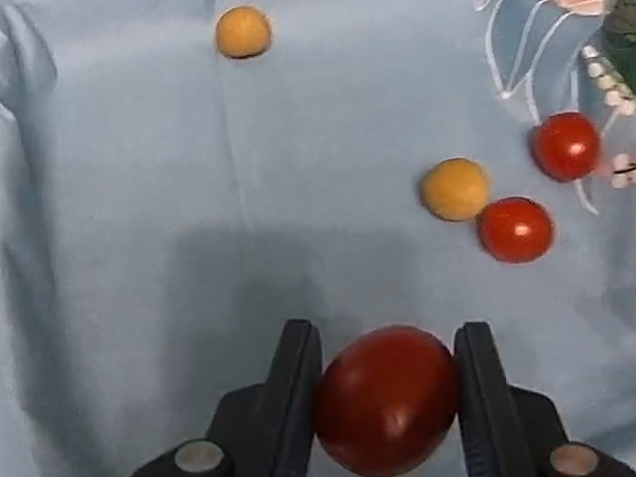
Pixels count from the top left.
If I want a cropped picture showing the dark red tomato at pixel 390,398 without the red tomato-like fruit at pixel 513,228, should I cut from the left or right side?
right
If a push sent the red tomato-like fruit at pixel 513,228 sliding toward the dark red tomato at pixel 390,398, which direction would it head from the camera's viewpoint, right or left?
left
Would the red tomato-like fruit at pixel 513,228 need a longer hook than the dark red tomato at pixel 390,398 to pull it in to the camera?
yes
